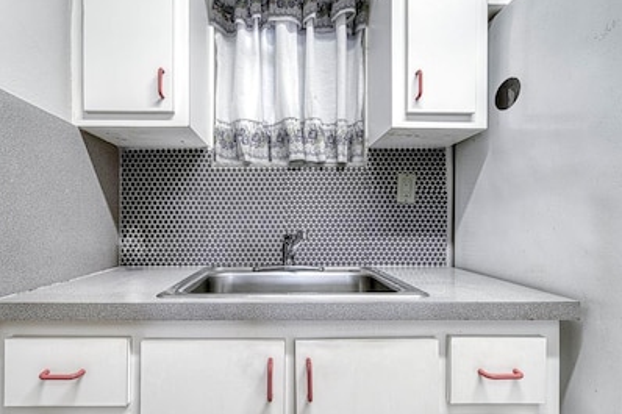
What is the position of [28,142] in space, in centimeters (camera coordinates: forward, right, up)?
(108, -76, 17)

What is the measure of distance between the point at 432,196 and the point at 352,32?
748 mm

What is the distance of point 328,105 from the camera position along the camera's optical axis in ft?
5.72

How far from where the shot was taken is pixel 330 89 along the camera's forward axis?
175 centimetres

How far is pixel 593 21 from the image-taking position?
3.43ft

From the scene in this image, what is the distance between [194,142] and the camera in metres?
1.60

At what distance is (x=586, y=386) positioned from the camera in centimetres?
102

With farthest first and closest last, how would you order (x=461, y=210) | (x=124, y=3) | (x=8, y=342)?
1. (x=461, y=210)
2. (x=124, y=3)
3. (x=8, y=342)

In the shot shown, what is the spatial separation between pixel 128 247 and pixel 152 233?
0.37 ft

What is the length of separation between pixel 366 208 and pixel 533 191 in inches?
25.5

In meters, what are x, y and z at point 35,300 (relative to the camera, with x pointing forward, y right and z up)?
(0.93, -0.66, -0.23)

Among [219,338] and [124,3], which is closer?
[219,338]

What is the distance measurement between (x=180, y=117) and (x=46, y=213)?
498mm

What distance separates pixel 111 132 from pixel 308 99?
76 centimetres

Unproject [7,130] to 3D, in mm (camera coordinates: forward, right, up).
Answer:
(997, -753, 187)

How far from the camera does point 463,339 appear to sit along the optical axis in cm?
102

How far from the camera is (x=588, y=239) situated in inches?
40.5

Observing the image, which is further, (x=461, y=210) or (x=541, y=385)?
(x=461, y=210)

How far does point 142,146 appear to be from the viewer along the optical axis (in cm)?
164

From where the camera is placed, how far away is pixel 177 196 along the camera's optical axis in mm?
1689

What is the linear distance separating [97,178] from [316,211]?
847 millimetres

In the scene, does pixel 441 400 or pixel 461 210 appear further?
pixel 461 210

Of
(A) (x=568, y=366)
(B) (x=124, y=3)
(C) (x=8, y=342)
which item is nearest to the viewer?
(C) (x=8, y=342)
